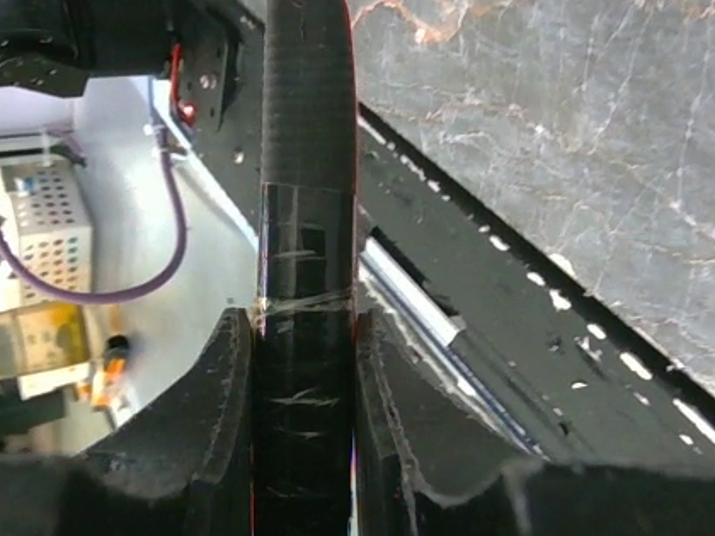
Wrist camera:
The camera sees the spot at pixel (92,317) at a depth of 79.8 cm.
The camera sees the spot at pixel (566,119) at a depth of 24.0 cm.
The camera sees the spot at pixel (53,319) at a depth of 78.5 cm.
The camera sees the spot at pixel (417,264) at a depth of 32.2 cm.
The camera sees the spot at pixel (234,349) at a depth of 11.6 cm.
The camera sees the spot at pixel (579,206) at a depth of 24.3 cm.
